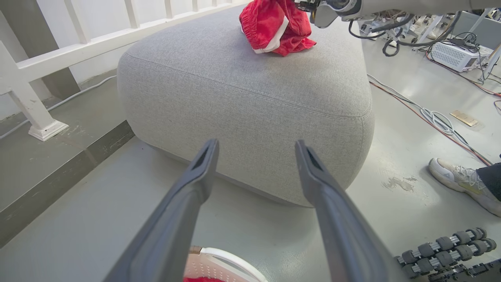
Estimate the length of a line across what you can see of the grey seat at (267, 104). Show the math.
Real span ≈ 49.7 cm
Endpoints: (118, 83), (373, 120)
Apparent span = √((373 − 118)² + (120 − 83)²) = 258 px
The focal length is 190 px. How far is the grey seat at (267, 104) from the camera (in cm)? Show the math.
Distance from the camera = focal length × real span ÷ apparent span = 190 × 49.7 ÷ 258 = 36.6 cm
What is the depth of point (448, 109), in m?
1.059
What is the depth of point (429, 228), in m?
0.505
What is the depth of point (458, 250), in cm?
29.2
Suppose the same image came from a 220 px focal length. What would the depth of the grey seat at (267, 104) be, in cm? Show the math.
Distance from the camera = focal length × real span ÷ apparent span = 220 × 49.7 ÷ 258 = 42.4 cm
